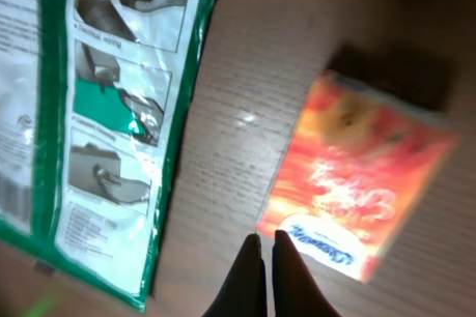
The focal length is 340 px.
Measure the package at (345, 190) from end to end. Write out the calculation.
True size ≈ 7.3 cm
Opposite edges: (314, 258), (391, 96)
Apparent size = √((391 − 314)² + (258 − 96)²) = 179 px
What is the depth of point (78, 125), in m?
0.18
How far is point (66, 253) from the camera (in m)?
0.22
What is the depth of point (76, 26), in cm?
15.5
